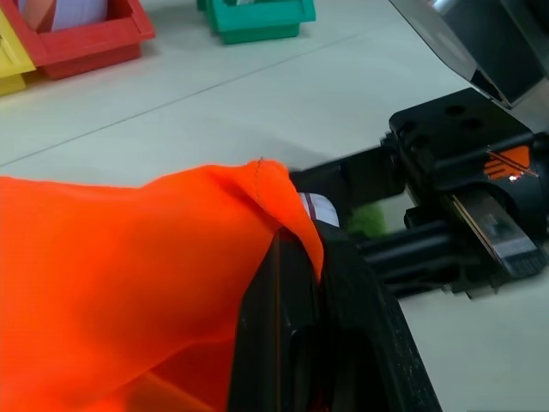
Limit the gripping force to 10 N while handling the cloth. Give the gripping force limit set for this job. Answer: 10 N
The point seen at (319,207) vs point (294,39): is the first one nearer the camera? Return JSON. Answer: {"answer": true}
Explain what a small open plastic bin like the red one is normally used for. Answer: It is normally used for storing and sorting small items.
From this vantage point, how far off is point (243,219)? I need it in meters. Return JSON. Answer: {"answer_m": 0.10}
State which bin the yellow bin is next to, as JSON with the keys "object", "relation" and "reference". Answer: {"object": "yellow bin", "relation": "next to", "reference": "red bin"}
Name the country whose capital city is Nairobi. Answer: Nairobi is the capital of Kenya.
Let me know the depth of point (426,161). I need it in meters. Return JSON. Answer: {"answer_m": 0.11}
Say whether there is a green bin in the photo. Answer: Yes, there is.
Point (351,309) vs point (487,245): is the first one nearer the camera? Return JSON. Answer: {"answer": true}
